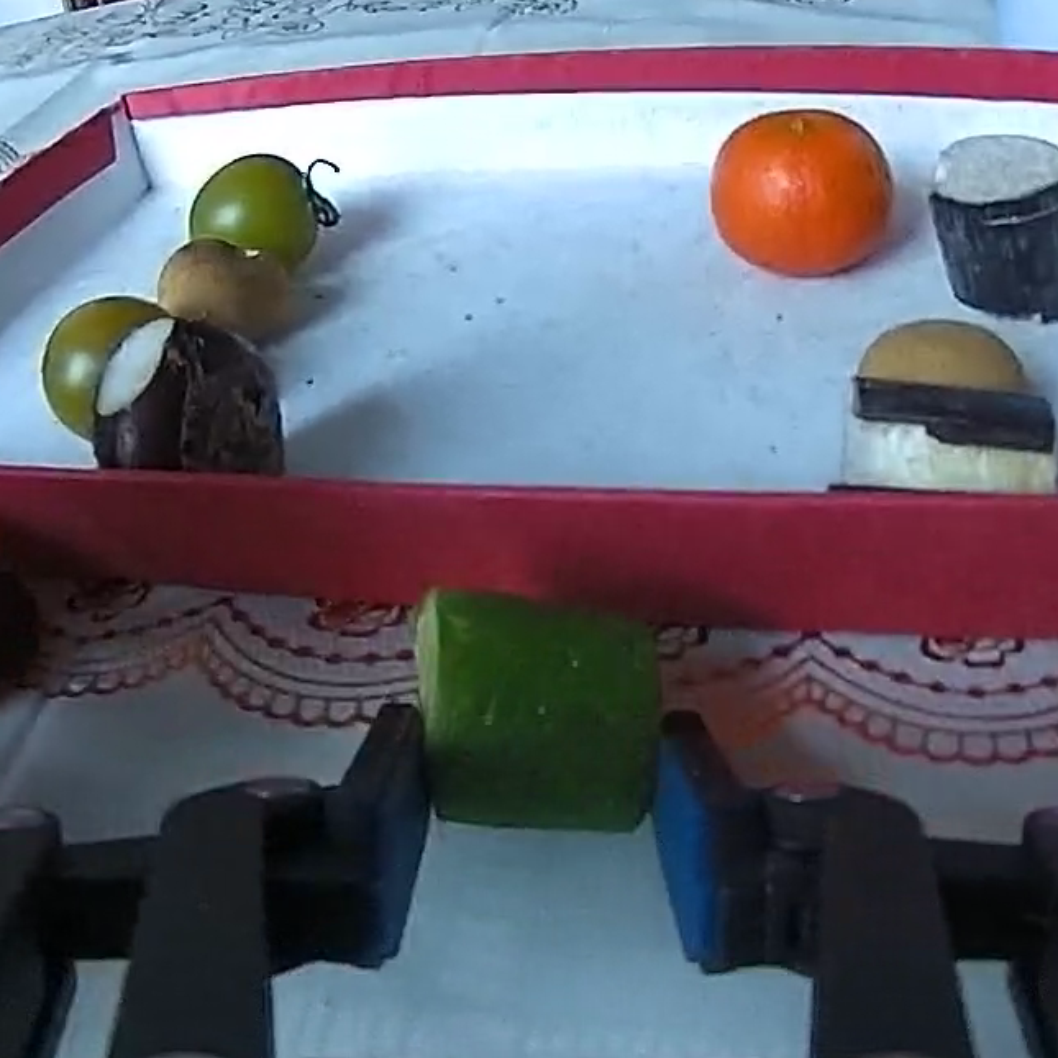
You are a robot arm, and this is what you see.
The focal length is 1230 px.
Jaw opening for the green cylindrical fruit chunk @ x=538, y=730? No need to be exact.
3 centimetres.
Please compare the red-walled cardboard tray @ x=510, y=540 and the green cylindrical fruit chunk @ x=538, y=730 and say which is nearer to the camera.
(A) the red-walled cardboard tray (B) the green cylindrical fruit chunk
(B) the green cylindrical fruit chunk
